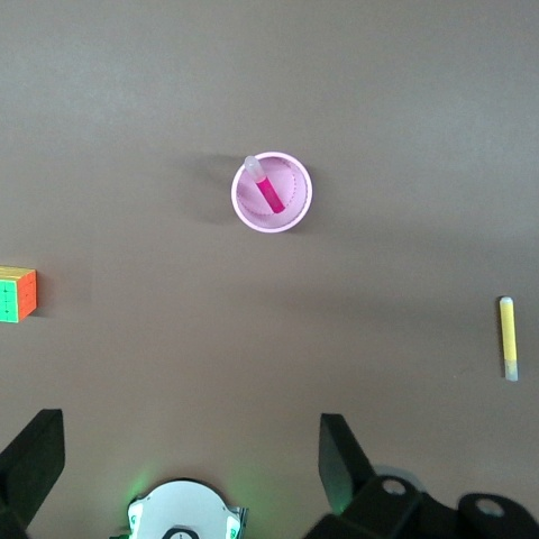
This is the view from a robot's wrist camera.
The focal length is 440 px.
> Estimate the left/right move needed to align the gripper with the pink marker. In centimeters, please.
Right by 5 centimeters
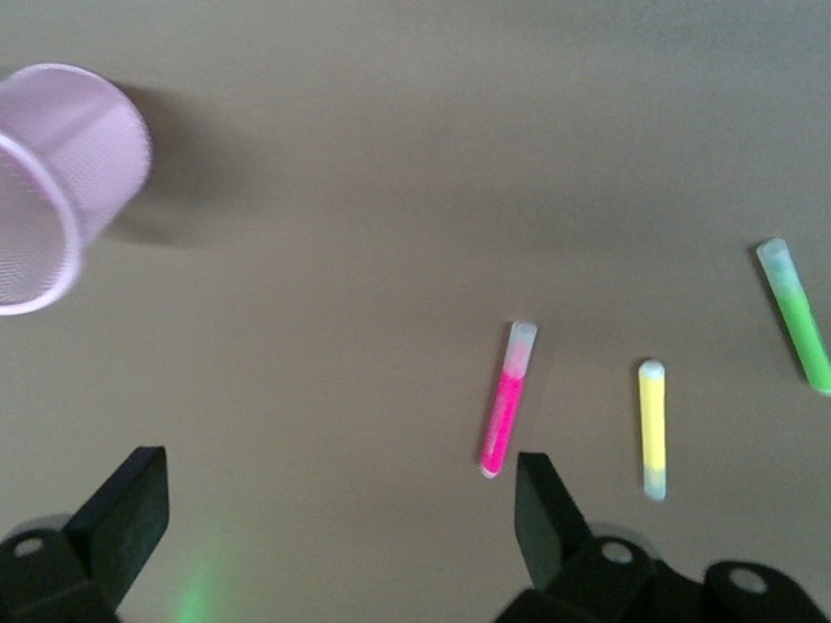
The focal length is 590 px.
> Estimate the left/right move needed to align the gripper with the pink cup. In centimeters, please.
Left by 19 centimeters
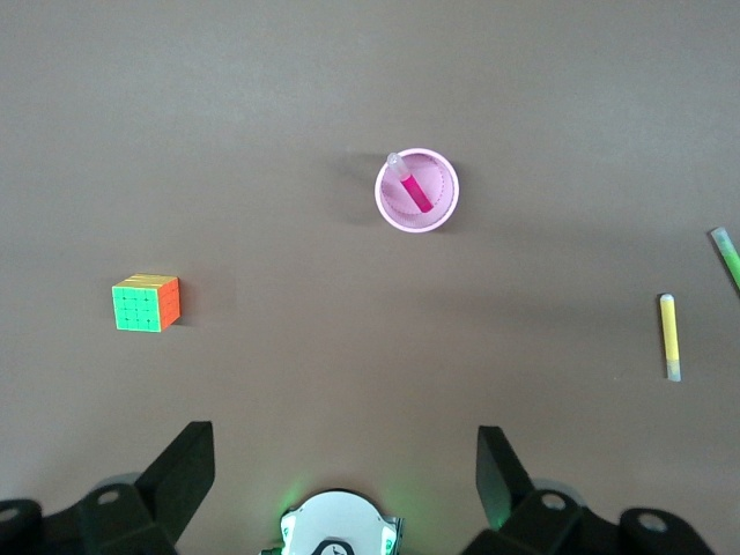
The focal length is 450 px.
> Estimate the left/right move needed to align the gripper with the pink marker. In centimeters, please.
Right by 3 centimeters
